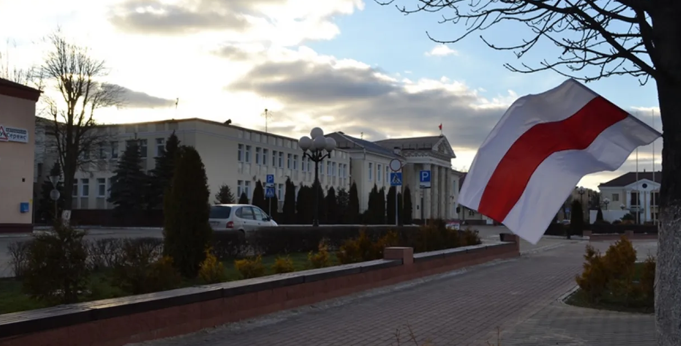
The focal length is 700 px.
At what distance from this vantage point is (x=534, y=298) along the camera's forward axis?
42.5 ft

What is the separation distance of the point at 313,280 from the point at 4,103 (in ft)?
95.4

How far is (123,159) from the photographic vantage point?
53204 mm

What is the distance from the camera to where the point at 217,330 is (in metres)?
8.74

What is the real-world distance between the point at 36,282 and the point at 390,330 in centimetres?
438

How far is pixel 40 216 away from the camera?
57.4 meters

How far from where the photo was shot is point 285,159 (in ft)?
212

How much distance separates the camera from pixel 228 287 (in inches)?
363

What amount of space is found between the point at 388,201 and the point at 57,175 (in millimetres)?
30955

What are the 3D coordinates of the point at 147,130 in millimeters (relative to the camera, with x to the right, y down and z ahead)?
(-15501, -3412, 55890)

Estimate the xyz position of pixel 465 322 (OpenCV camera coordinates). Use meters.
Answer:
(1.79, 2.14, 9.94)

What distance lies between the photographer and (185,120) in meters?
52.3

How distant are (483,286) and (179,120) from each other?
41447 millimetres

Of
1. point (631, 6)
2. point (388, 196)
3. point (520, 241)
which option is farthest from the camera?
point (388, 196)

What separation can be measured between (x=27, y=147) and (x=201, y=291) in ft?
104

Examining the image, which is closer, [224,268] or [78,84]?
[224,268]

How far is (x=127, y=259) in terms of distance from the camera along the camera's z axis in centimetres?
951

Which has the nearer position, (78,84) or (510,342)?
(510,342)

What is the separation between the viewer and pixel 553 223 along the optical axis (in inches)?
2388

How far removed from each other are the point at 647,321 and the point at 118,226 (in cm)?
4712

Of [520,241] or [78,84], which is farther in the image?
[78,84]

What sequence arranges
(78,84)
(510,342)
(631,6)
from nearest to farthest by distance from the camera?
1. (631,6)
2. (510,342)
3. (78,84)

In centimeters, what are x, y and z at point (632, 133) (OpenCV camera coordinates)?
(192, -26, 458)
